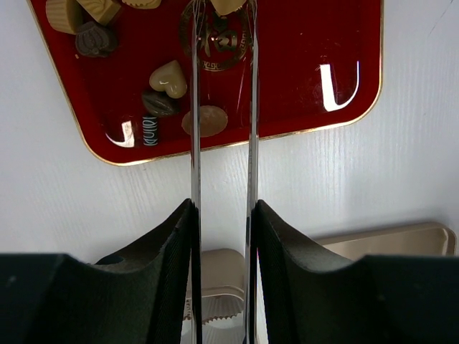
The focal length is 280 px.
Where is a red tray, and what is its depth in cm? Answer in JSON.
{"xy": [320, 46], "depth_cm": 22.0}
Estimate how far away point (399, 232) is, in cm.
28.4
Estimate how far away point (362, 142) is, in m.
0.25
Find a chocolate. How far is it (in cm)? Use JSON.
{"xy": [95, 42], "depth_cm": 20.2}
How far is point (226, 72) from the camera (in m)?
0.23
